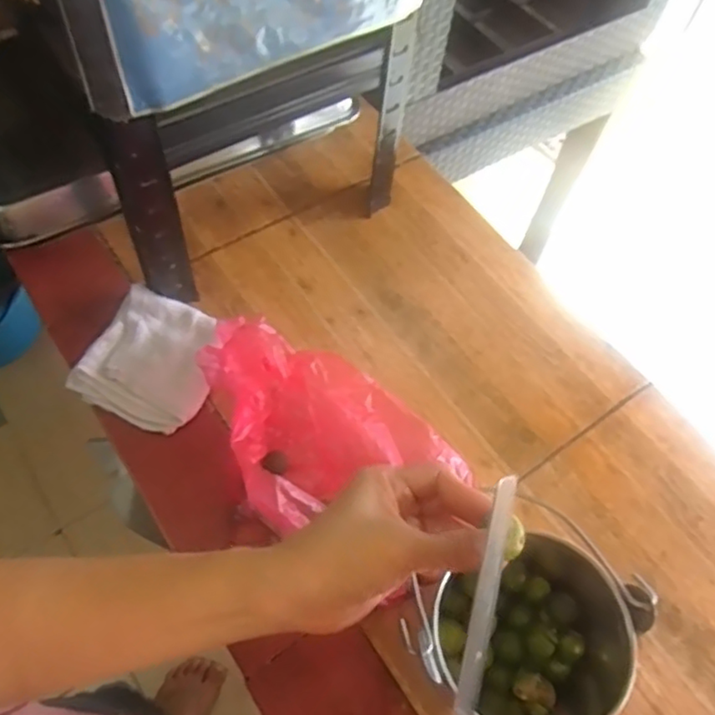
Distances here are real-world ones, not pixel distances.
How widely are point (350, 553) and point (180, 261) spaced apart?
404mm

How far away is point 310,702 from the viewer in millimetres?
512

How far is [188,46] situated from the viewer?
453mm

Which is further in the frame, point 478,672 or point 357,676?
point 357,676

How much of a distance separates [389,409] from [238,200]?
348mm

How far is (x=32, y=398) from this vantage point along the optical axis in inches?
57.41

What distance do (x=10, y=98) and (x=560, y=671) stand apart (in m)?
0.903

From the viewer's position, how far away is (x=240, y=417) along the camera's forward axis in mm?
561

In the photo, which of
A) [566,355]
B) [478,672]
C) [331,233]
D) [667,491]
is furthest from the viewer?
[331,233]

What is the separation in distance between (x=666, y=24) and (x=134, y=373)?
1.608 m

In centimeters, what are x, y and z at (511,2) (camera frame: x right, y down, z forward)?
(28.1, -64.9, 116.4)

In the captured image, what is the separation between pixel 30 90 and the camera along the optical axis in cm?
82.4

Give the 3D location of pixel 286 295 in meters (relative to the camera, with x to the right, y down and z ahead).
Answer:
(-0.078, -0.069, 0.707)

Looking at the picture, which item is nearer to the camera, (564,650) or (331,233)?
(564,650)

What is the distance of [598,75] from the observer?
110.9 centimetres

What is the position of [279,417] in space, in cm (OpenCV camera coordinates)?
(-7.6, 5.8, 62.0)

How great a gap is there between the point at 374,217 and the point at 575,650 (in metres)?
0.508

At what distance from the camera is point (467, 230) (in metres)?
0.772

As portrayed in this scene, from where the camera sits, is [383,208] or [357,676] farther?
[383,208]

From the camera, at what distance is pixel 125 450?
1.987 ft

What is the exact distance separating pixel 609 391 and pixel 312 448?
0.316 meters

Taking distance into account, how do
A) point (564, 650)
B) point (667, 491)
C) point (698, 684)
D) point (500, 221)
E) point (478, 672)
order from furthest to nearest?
1. point (500, 221)
2. point (667, 491)
3. point (698, 684)
4. point (564, 650)
5. point (478, 672)

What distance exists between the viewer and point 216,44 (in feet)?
1.540
